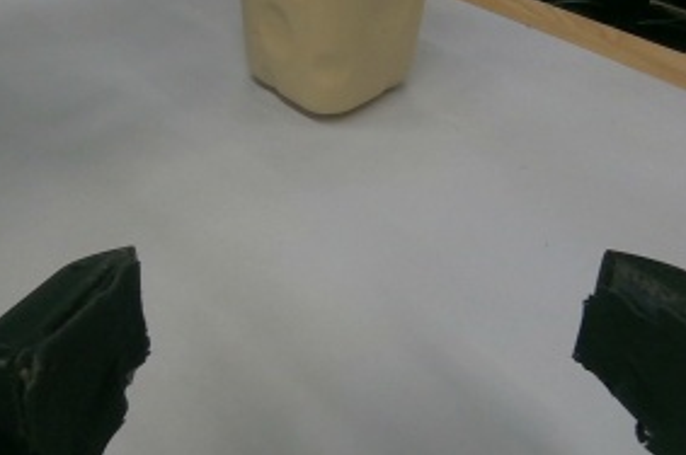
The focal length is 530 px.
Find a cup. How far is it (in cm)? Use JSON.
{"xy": [338, 30], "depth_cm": 26.0}
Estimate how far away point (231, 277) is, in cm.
22.8
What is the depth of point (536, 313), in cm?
22.0
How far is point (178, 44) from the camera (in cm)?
35.7
